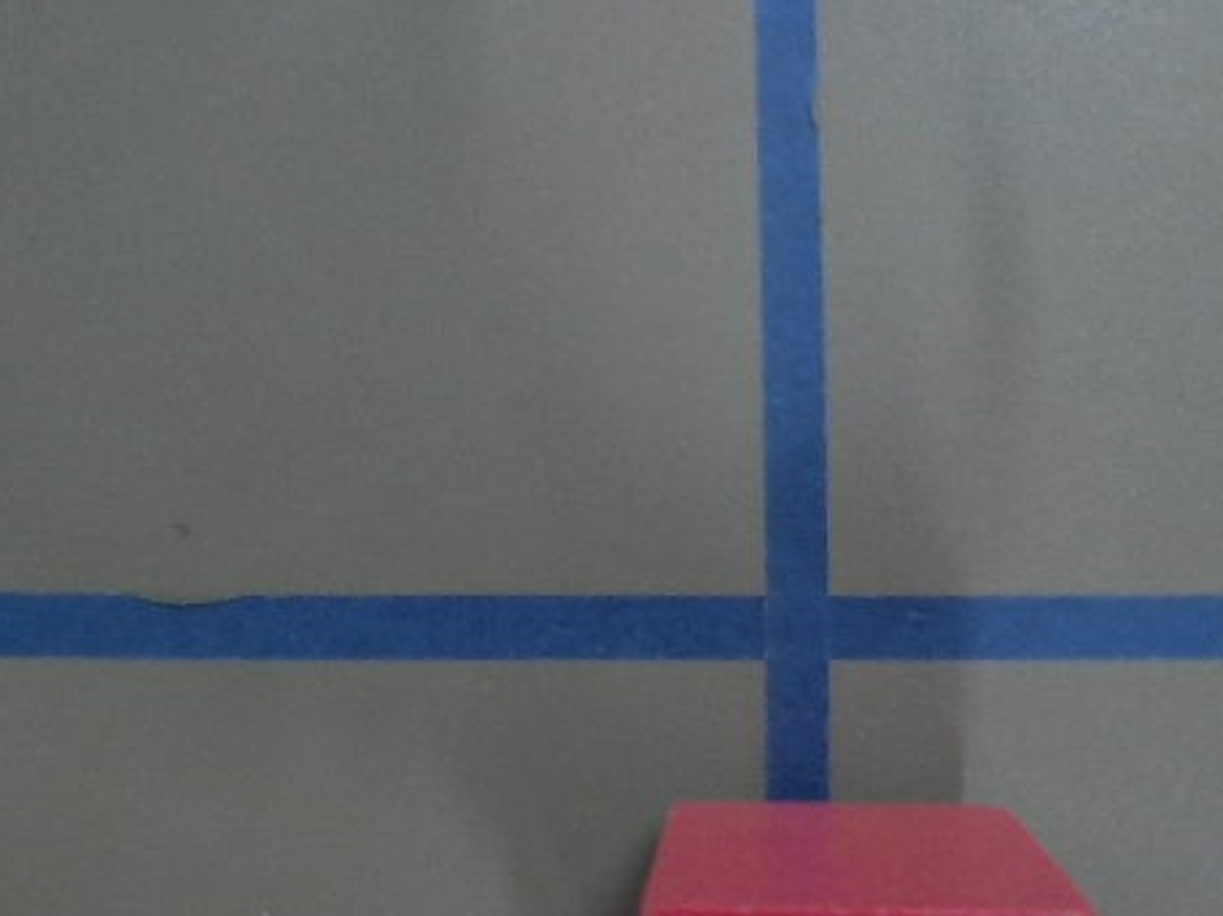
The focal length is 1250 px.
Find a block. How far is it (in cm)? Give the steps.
Pixel: (782, 903)
Opposite edges: (645, 903), (1086, 903)
Span in the image = 1086 - 645 = 441 px
Physical span ~ 5.1 cm
Distance from the camera = focal length * physical span / span in the image = 1250 * 5.1 / 441 = 14.5 cm
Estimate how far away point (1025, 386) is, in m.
0.203
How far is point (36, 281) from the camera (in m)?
0.203
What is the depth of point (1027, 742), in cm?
19.8
